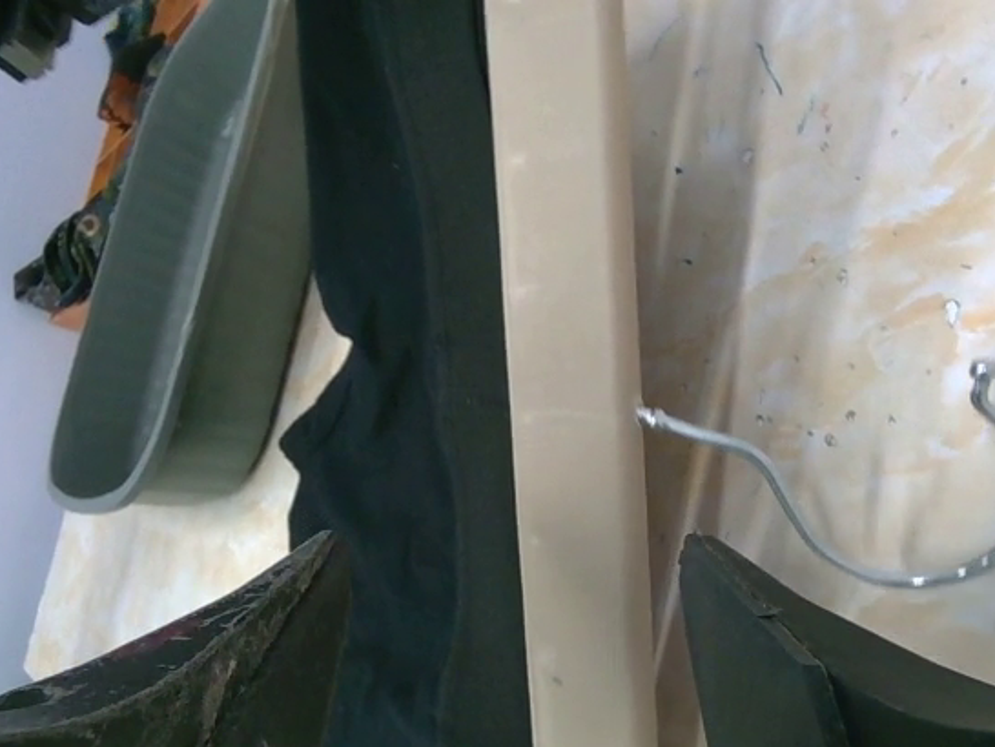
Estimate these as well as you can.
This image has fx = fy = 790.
If the gripper must avoid moving toward the hook at (984, 368), should it shift left or right in the camera image? -> left
If I poke the hook at (984, 368) on its left side, will it slide toward the centre of the photo? -> no
